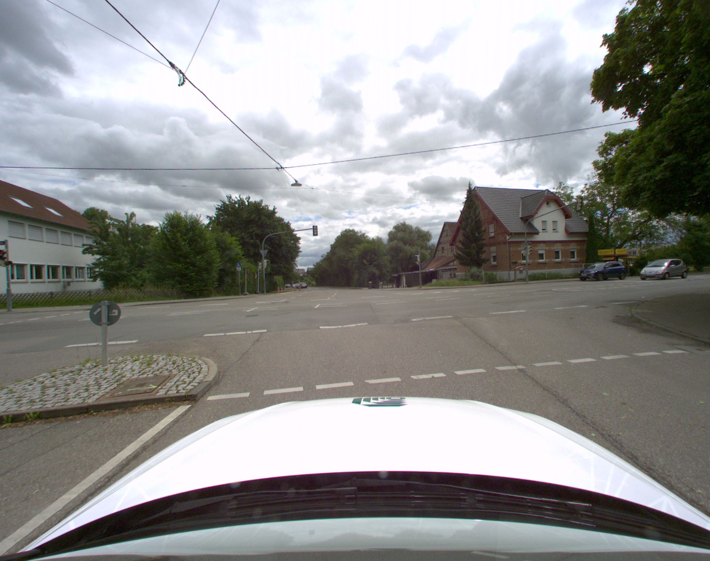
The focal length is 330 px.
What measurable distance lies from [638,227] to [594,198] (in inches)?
213

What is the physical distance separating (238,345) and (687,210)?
1624 centimetres

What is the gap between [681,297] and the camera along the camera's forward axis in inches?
480

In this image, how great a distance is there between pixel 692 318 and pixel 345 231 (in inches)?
2544

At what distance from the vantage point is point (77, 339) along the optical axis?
9707 millimetres

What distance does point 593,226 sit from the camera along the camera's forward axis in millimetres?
32418

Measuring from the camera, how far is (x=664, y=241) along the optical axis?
39883 millimetres

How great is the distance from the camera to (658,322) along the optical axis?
26.0 feet

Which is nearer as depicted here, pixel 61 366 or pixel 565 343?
pixel 61 366

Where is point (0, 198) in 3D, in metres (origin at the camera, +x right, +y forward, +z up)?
(-28.50, 27.98, 6.55)

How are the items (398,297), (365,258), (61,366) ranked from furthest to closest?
1. (365,258)
2. (398,297)
3. (61,366)

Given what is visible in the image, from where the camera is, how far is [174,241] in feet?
87.8

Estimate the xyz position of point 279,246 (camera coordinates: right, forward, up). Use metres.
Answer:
(-11.61, 51.30, 5.18)

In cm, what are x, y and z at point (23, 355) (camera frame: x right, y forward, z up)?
(-736, 779, -163)

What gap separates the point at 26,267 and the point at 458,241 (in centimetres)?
3820

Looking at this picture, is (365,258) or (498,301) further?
(365,258)

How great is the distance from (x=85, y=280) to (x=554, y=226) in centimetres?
4986

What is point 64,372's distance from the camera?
5233 mm

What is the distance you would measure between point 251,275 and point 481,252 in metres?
27.6

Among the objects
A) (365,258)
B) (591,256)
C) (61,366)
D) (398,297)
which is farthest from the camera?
(365,258)

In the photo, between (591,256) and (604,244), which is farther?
(604,244)

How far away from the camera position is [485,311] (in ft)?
37.8

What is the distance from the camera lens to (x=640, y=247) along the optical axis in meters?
42.3
